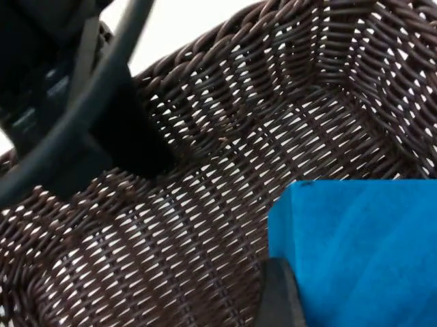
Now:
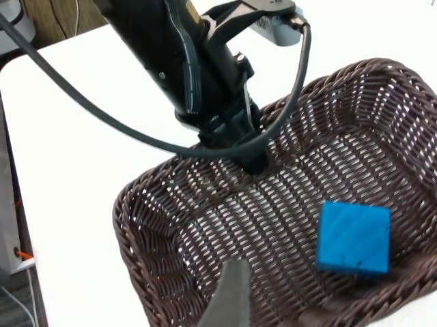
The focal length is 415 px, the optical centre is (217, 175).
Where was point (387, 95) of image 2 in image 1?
[370, 31]
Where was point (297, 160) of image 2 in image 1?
[228, 146]
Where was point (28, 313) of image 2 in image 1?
out of view
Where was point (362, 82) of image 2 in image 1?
[326, 10]
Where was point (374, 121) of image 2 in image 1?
[350, 77]
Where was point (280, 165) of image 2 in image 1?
[203, 155]
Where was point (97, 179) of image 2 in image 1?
out of view
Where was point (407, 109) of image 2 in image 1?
[405, 55]
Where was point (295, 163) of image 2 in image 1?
[225, 152]
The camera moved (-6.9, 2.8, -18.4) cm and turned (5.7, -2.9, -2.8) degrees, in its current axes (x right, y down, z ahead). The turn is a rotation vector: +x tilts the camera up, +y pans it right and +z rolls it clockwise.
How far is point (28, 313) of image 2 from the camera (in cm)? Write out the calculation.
Match in image 1: out of view, so can't triangulate
Estimated depth ≈ 127.2 cm
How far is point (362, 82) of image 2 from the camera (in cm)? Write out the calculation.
Match in image 1: (326, 10)
Lens distortion: small
With the camera's turn undone = (326, 10) rotated by (-5.7, 2.9, 2.8) degrees = (352, 60)
Disparity in y = 60 - 82 = -22 px
Pixels from centre = 60 - 175 = -115 px
Depth = (focal length · move down - pixels from centre · move ahead) / disparity = (415 · 2.8 - (-115) · (-18.4)) / (-22) = (1162 - 2116) / (-22) = -954 / (-22) = 43.4 cm
